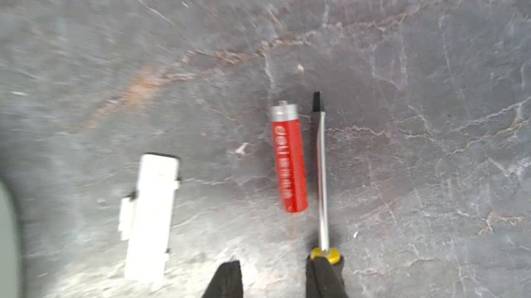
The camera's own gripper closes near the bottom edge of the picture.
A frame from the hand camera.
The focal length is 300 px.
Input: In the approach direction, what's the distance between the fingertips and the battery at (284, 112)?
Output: Close to 0.063m.
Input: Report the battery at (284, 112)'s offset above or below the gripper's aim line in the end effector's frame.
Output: You'd move 0.027m up.
